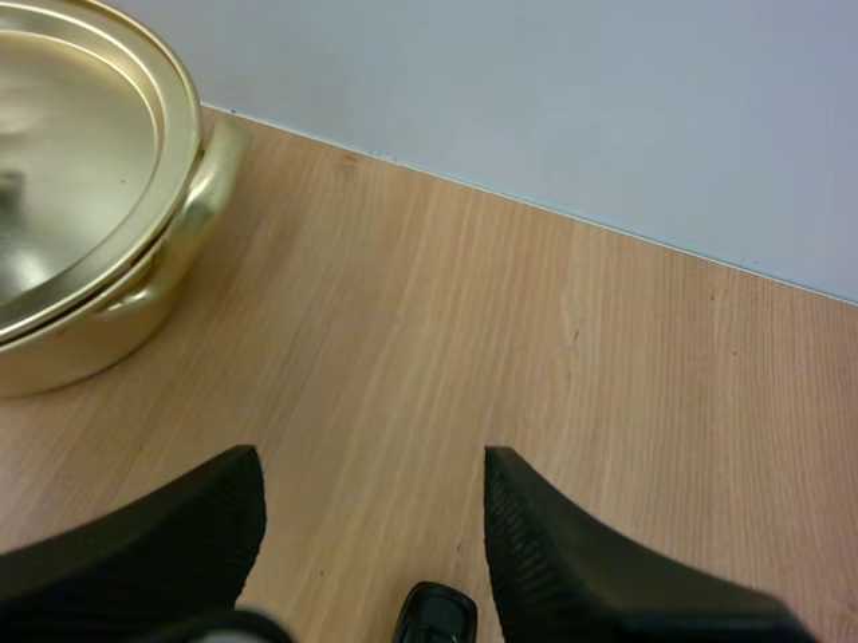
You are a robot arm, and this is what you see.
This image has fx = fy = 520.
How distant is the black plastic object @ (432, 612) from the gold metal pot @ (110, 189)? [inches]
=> Just about 7.2 in.
